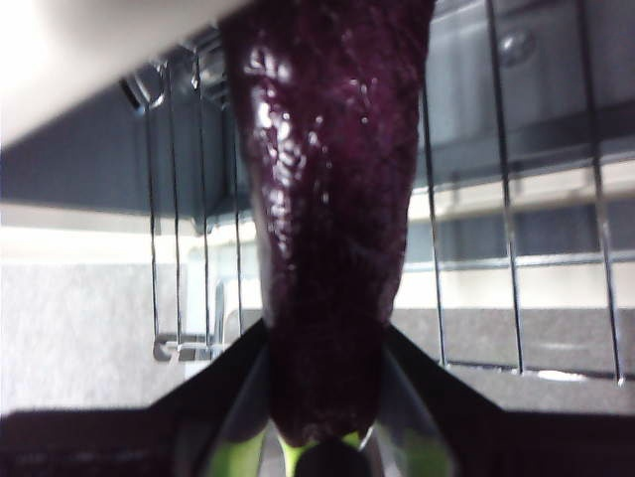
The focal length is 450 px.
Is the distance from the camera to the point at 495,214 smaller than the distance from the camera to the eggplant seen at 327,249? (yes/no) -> No
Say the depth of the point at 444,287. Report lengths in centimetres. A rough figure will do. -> About 22 centimetres
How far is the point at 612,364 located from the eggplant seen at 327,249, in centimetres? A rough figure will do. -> About 16 centimetres
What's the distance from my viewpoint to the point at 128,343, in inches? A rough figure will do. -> About 16 inches
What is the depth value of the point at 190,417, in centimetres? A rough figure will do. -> About 7 centimetres
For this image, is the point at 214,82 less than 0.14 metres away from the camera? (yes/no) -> No
